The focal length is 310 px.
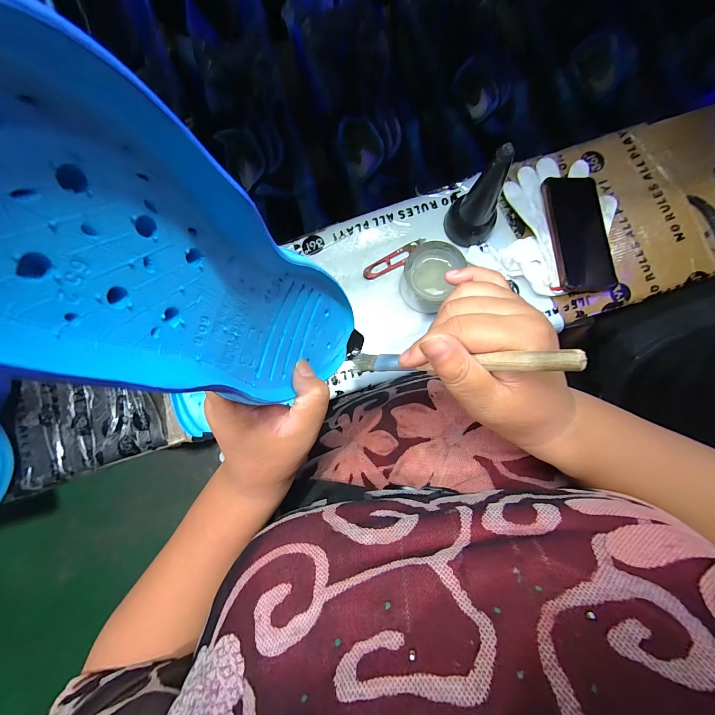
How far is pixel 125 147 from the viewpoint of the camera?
81 millimetres

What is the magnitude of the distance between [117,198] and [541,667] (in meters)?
0.22

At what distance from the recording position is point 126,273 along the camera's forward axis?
9.2 centimetres

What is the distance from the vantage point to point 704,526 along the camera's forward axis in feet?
0.67

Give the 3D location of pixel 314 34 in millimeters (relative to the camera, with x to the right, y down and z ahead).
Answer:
(-78, -590, 566)

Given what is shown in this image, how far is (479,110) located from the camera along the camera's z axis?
0.49 meters

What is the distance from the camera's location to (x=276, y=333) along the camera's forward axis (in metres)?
0.19

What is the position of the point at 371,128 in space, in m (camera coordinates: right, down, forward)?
(0.022, -0.357, 0.483)

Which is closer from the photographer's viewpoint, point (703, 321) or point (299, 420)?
point (299, 420)

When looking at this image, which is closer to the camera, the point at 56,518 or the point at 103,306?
the point at 103,306

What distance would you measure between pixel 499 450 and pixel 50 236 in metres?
0.27

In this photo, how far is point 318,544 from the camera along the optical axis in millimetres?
171

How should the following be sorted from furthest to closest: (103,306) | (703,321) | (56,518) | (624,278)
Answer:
(56,518), (703,321), (624,278), (103,306)

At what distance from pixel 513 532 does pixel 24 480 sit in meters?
0.64

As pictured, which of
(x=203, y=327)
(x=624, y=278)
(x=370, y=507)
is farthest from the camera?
(x=624, y=278)

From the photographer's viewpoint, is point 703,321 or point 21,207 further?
point 703,321

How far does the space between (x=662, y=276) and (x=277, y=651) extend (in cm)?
62.7

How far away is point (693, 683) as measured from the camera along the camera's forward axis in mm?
113

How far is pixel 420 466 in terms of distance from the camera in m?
0.24

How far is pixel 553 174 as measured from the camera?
459 millimetres

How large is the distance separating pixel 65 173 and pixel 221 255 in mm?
51

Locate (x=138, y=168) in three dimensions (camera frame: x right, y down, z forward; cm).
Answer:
(-6.1, -5.2, 8.6)

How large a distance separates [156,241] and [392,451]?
0.726 ft
